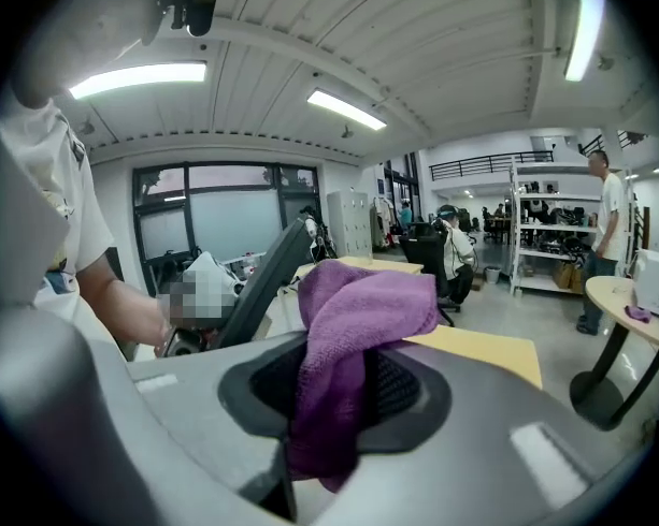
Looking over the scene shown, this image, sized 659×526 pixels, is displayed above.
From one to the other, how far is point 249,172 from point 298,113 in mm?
1420

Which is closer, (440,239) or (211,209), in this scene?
(440,239)

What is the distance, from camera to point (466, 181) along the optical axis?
5620mm

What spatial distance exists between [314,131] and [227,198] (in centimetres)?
194.2

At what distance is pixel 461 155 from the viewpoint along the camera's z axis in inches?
208.10

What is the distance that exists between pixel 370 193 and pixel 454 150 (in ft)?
19.153

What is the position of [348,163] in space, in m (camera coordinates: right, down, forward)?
(0.460, -2.433, 3.574)

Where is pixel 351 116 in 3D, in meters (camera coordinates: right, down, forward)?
(0.250, -1.812, 1.577)

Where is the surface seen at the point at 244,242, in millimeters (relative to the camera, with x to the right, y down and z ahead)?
(-1562, -377, 2799)

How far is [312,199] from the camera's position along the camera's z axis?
351.2cm

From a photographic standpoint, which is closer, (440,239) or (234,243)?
(440,239)

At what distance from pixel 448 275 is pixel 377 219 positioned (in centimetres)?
300.6

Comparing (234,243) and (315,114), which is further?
(234,243)

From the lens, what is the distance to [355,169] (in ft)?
12.485

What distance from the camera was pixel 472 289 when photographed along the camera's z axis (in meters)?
2.030

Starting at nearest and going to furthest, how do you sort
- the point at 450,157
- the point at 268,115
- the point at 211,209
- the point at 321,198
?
1. the point at 268,115
2. the point at 211,209
3. the point at 321,198
4. the point at 450,157

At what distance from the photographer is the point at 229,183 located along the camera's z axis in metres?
2.488

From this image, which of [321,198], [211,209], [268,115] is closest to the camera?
[268,115]

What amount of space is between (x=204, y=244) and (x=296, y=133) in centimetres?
247.9

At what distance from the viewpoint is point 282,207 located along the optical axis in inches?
122.69

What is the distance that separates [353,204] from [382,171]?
7.659ft

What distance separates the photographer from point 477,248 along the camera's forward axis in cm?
345.4

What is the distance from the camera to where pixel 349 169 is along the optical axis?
12.092 feet
